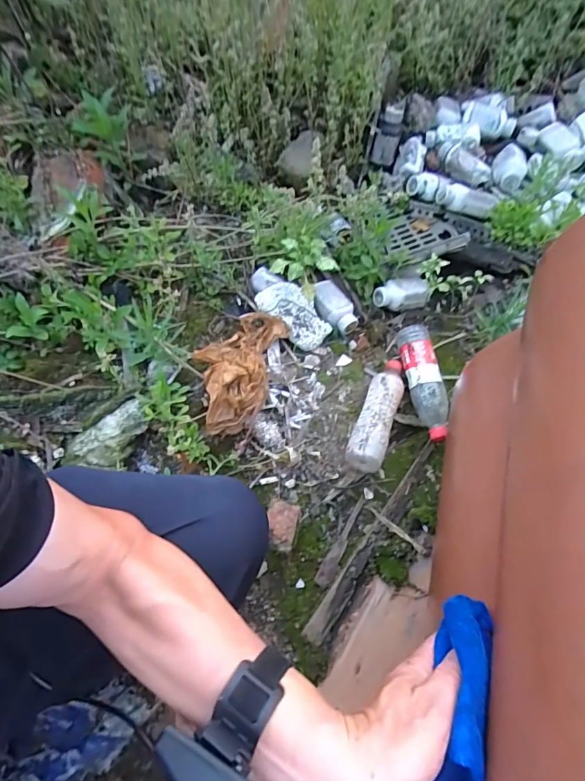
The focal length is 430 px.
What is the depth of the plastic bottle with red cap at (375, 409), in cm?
79.2
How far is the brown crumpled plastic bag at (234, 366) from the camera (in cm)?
78.3
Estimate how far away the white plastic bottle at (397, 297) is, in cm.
93.5
